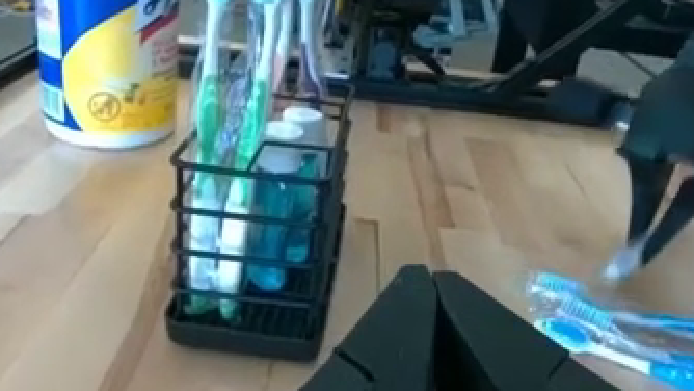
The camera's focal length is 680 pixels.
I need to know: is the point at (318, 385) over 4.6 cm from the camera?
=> Yes.
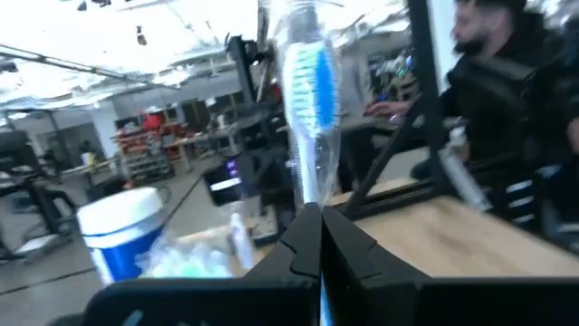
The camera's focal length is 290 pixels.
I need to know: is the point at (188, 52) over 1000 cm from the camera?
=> No.
